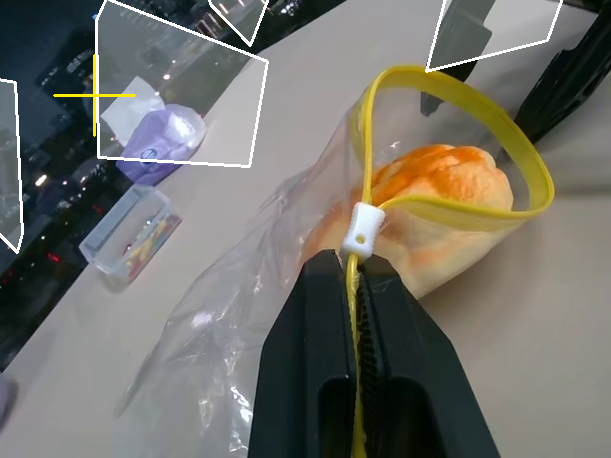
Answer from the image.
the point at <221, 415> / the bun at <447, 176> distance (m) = 0.144
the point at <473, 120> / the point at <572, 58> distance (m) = 0.040
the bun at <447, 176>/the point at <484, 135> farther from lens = point at <484, 135>
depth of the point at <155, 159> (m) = 0.526
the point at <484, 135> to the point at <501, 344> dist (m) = 0.089
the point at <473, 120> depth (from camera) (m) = 0.163
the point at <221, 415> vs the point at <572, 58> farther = point at <221, 415>
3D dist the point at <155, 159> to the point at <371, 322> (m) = 0.523
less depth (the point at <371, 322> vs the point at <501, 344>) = point at <371, 322>
